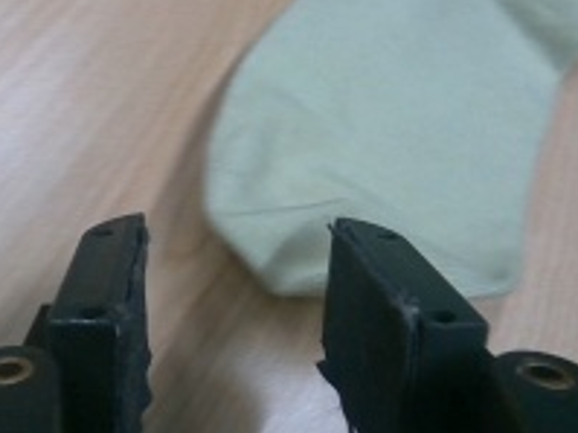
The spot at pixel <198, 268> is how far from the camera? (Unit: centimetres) Approximately 12.5 centimetres
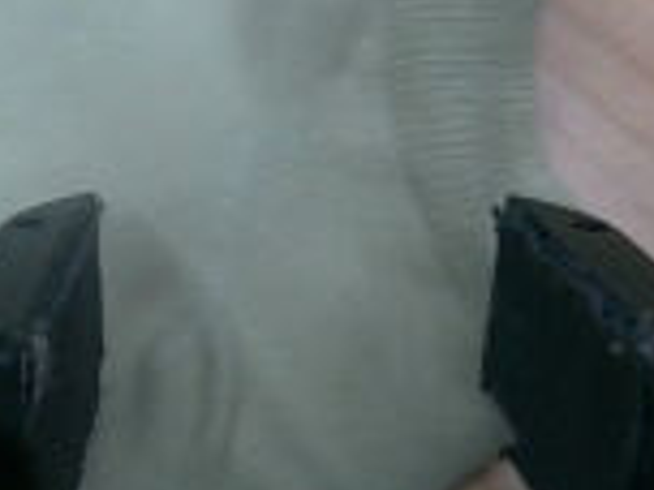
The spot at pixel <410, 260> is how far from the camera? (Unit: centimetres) Approximately 12.0 centimetres
